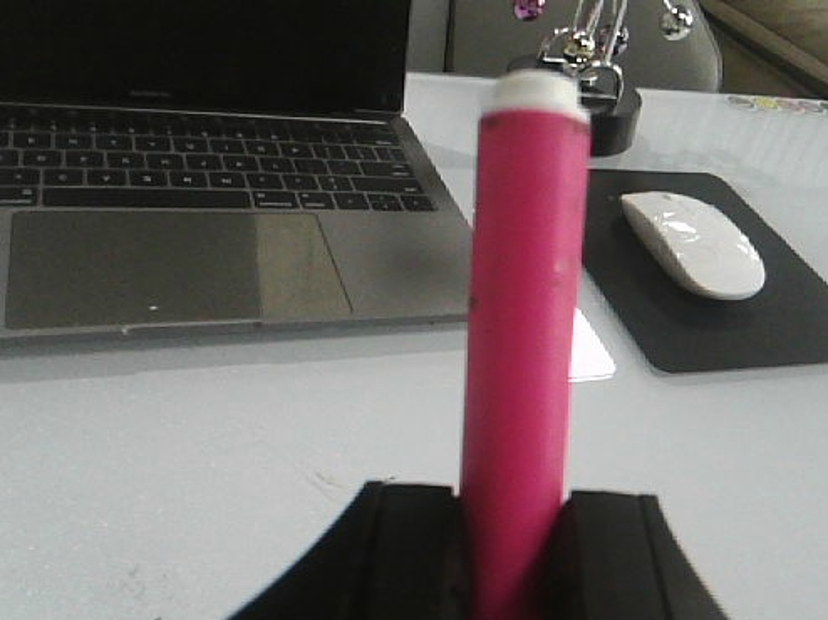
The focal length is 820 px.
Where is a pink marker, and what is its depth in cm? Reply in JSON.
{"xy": [533, 129], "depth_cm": 9.6}
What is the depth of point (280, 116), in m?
0.512
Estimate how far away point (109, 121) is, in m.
0.455
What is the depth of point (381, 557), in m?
0.096
